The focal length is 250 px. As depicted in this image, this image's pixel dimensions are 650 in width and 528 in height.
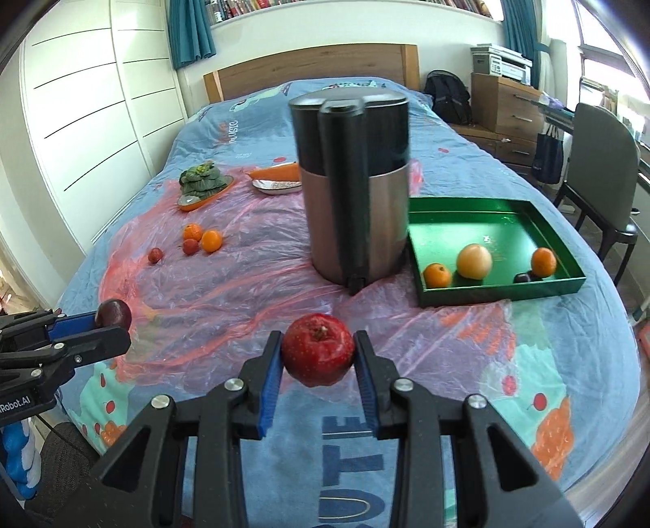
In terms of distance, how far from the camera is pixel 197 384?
0.804 ft

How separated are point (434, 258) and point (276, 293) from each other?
0.230 metres

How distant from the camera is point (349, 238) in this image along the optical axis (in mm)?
208

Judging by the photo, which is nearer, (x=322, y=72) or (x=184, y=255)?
(x=184, y=255)

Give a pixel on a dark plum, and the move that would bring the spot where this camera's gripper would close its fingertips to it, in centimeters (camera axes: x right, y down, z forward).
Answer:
(521, 277), offset (27.6, -3.0, 12.6)

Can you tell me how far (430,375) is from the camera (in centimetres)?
21.5

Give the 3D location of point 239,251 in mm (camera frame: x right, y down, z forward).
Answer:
(-130, -35, 406)

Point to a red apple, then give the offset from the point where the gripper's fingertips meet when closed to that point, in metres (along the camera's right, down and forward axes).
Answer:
[318, 348], offset (-0.001, -0.006, -0.032)

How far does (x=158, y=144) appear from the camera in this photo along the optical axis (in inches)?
50.00

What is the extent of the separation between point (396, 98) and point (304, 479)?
36.5cm

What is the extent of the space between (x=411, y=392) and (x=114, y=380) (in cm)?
39.2

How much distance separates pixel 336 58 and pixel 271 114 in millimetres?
784

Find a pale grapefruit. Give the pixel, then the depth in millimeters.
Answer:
(474, 260), 278 millimeters

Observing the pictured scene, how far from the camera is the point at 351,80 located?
111.5 cm

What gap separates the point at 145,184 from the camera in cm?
120.8

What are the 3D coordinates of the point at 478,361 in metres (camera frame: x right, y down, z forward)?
(0.169, 0.093, 0.211)

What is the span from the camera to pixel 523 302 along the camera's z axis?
243mm

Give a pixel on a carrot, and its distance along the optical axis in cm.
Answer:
(277, 174), 55.8 cm

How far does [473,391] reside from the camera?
7.54 inches

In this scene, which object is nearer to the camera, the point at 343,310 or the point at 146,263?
the point at 343,310

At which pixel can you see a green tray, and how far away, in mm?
[499,293], 249 mm

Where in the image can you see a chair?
(605,162)

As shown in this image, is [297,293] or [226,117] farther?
[226,117]
